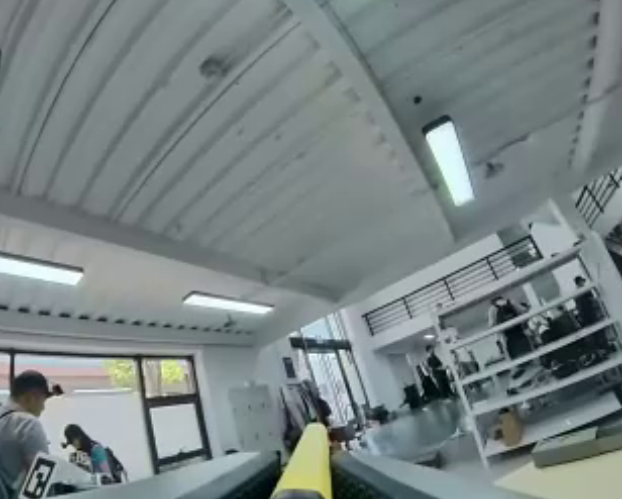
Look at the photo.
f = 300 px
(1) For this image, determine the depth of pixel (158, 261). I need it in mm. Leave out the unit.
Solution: 2457
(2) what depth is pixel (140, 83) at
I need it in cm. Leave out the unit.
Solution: 141
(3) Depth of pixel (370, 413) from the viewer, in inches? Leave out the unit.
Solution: 259
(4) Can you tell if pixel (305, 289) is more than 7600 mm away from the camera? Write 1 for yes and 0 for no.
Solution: 0
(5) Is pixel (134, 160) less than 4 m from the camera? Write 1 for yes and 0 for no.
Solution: 1
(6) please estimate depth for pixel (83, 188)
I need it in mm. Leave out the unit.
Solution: 1784
